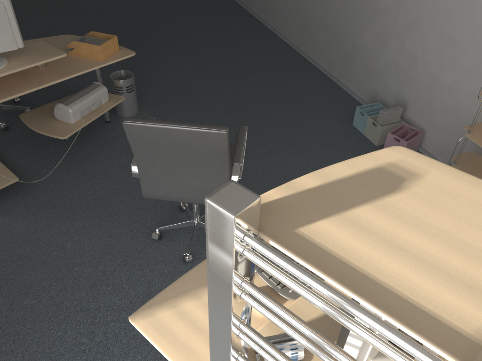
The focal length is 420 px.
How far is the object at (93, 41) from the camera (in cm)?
317.6
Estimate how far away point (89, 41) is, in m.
3.182
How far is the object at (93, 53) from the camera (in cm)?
321.1
